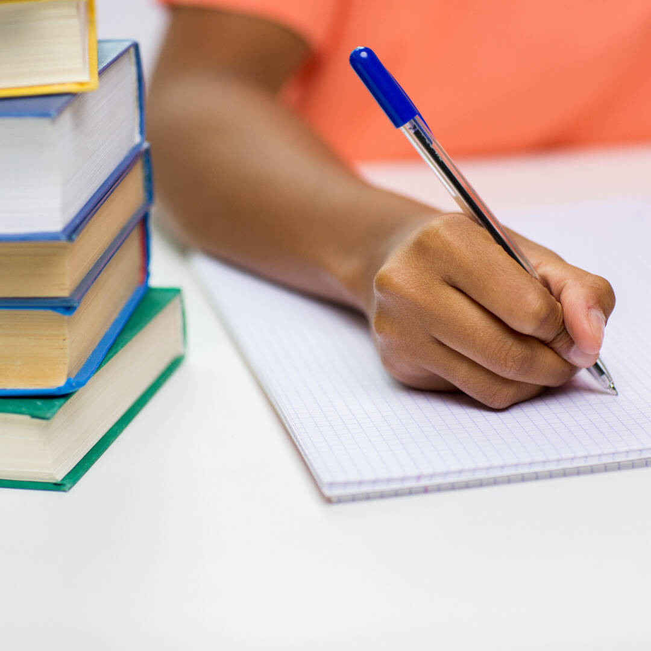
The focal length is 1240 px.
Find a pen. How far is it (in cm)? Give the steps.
Pixel: (441, 164)
Endpoints: (352, 50), (616, 393)
Span in the image = √((616 - 352)² + (393 - 50)²) = 433 px
Real span ≈ 14.2 cm
Distance from the camera = focal length × real span / span in the image = 1240 × 14.2 / 433 = 40.7 cm
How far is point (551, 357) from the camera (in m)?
0.415
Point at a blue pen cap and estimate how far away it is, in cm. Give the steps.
Pixel: (383, 87)
Endpoints: (355, 48), (408, 121)
Span in the image = √((408 - 355)² + (121 - 48)²) = 90 px
Real span ≈ 2.9 cm
Distance from the camera = focal length × real span / span in the image = 1240 × 2.9 / 90 = 40.0 cm
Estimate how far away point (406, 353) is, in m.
0.429
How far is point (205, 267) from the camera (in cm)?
57.5
